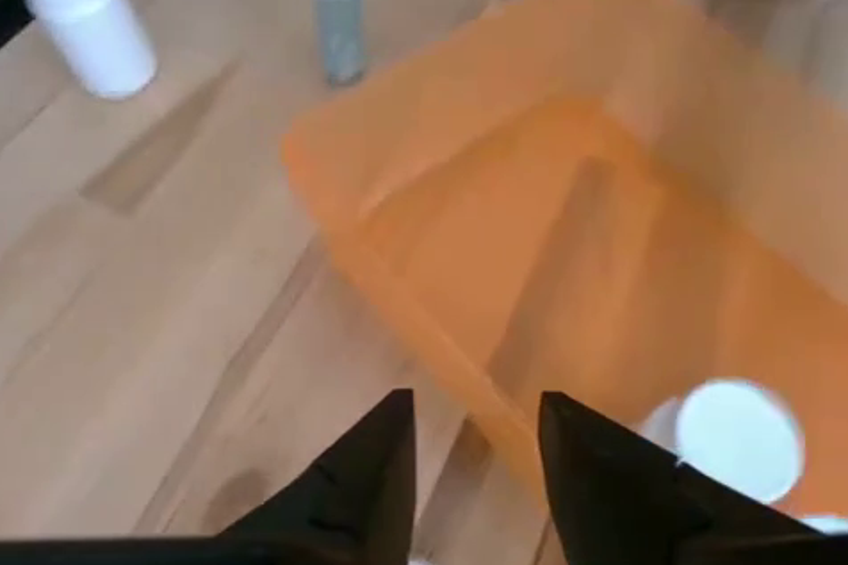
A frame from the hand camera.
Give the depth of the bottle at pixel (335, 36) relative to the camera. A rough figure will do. 284 mm
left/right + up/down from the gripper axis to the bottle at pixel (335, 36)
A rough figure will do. Left 58 mm and up 84 mm
